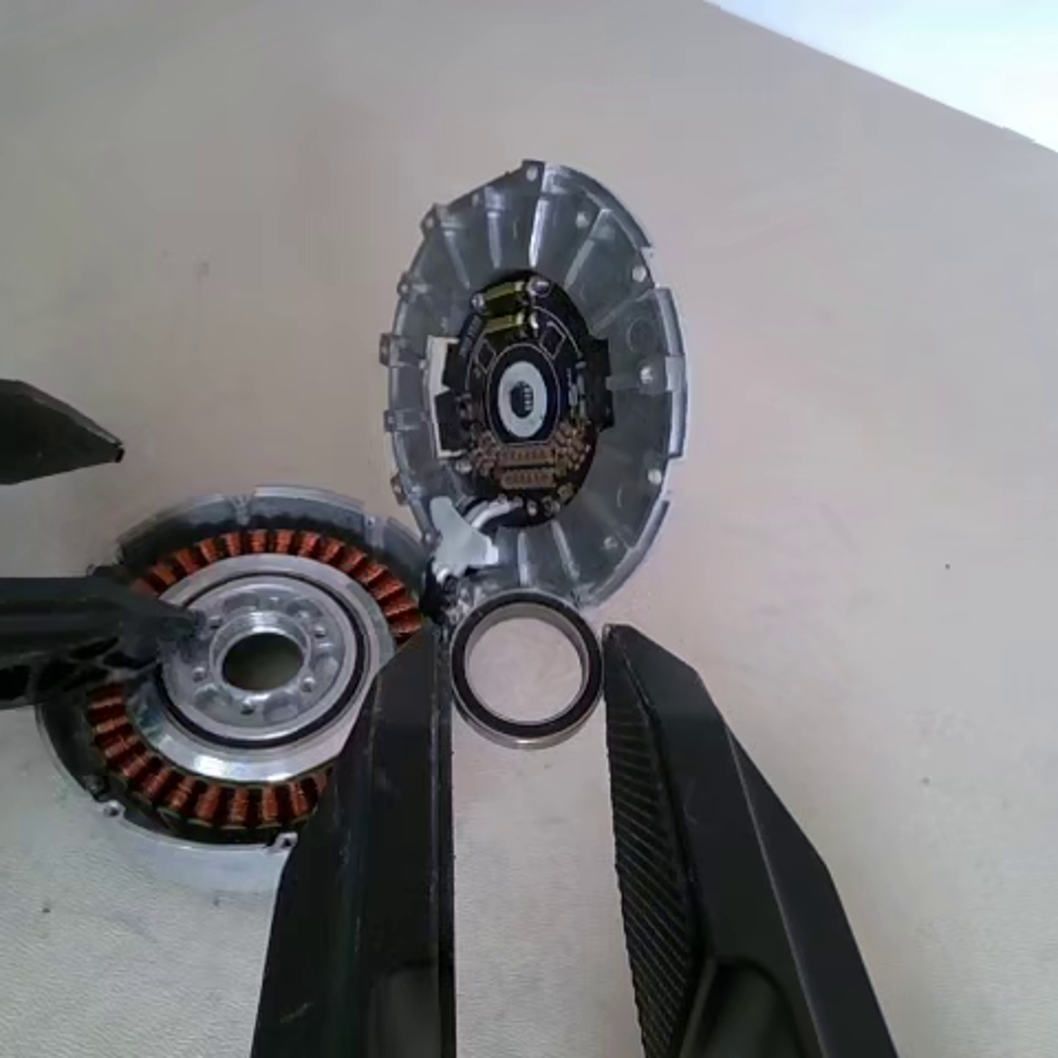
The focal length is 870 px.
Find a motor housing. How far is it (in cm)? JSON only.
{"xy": [243, 675], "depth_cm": 18.6}
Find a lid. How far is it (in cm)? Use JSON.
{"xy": [541, 413], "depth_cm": 14.7}
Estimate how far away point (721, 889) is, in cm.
6.4
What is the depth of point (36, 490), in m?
0.235
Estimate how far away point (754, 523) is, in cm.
26.1
